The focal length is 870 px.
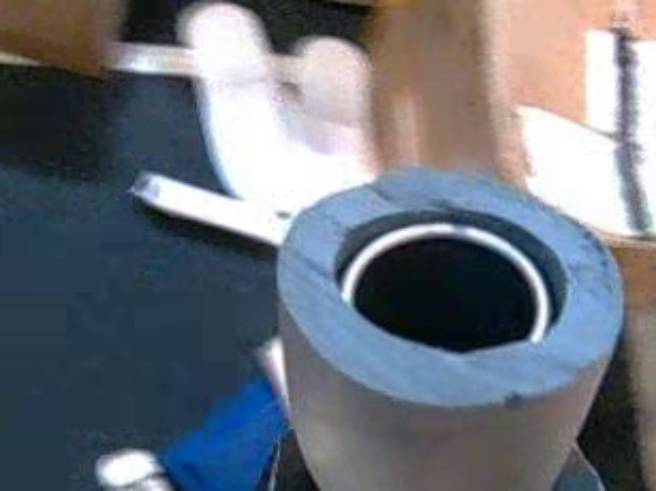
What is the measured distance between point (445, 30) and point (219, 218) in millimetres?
305

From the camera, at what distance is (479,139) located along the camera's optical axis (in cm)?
78.4

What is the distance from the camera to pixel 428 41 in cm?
89.4

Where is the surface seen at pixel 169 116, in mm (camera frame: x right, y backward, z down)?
(-179, -1002, -145)

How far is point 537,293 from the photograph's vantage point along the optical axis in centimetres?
7.0

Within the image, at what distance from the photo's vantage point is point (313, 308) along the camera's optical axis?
0.067m

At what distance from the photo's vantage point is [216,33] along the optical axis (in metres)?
1.042

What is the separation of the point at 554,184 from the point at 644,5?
224 mm

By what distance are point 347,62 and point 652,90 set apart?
1.217ft

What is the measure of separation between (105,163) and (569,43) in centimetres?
49.9

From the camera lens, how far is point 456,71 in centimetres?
83.0

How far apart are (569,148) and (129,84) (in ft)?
1.649

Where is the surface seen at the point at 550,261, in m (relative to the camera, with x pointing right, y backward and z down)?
(0.018, -0.071, 0.001)

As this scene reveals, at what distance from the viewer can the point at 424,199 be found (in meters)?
0.077

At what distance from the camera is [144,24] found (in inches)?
40.42

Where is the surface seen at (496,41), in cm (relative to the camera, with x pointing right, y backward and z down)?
(14.7, -77.0, -17.7)

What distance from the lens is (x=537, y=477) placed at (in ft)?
0.226
